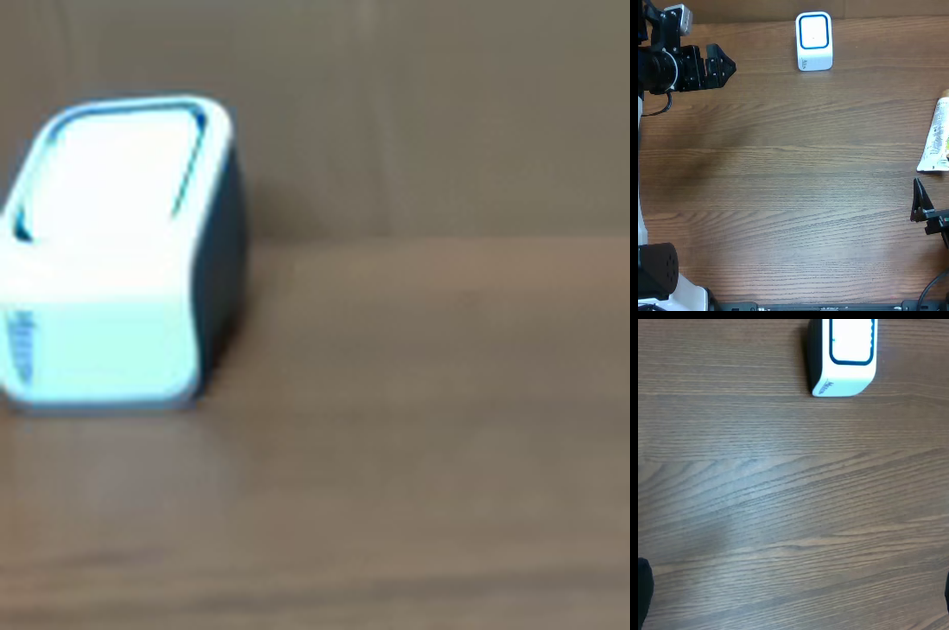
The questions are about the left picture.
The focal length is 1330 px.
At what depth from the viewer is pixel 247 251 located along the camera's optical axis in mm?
669

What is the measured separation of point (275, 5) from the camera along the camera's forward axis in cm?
62.4

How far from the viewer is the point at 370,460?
0.48 m

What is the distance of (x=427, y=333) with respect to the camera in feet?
1.83

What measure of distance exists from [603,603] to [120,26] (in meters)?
0.39

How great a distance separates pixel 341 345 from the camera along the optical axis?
1.852ft

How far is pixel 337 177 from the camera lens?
0.65 metres

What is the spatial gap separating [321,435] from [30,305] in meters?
0.13

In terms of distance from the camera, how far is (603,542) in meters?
0.41

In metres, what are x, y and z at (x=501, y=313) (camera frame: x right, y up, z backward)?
(0.080, 0.001, -0.563)

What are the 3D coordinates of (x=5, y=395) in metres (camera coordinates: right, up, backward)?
(-0.129, -0.034, -0.571)

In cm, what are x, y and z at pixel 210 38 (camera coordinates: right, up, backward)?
(-4.9, 13.2, -64.1)

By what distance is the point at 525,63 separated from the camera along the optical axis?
60.3 centimetres

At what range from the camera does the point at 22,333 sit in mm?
540
